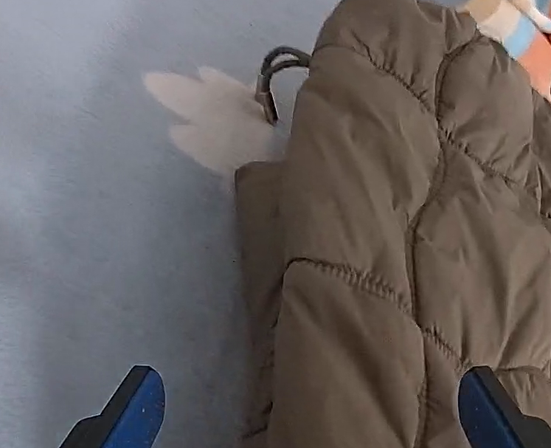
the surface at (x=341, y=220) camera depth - 0.140 m.
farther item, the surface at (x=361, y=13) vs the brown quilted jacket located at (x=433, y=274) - The surface at (x=361, y=13).
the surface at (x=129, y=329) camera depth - 0.165 m.
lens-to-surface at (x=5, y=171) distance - 0.157 m.
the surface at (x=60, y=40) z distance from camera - 0.190 m.
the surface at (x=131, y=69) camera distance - 0.209 m.
